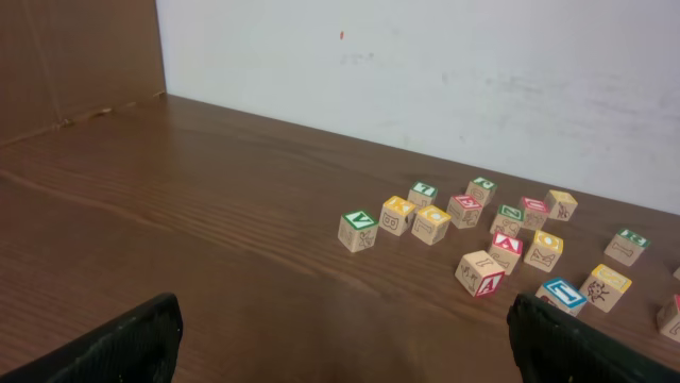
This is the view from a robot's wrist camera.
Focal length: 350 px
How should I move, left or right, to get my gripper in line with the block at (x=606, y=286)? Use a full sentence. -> In this image, the block at (x=606, y=286) sits on the gripper's right.
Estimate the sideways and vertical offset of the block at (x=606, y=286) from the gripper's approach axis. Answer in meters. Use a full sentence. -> In the gripper frame, pointing the fingers straight at the block at (x=606, y=286) calls for a shift of 0.257 m right and 0.157 m down.
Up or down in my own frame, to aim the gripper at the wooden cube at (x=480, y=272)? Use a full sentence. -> In the gripper's frame, the vertical direction toward the wooden cube at (x=480, y=272) is down.
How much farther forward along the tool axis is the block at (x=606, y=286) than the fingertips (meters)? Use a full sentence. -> The forward distance from the fingertips along the tool axis to the block at (x=606, y=286) is 0.188 m.
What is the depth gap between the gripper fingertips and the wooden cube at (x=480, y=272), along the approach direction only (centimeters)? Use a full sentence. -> Depth-wise, along the approach, the wooden cube at (x=480, y=272) lies in front of the fingers by 18.4 cm.
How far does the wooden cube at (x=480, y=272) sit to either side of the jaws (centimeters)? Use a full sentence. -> Compared with the fingertips, the wooden cube at (x=480, y=272) sits off to the side by 12.8 cm right.
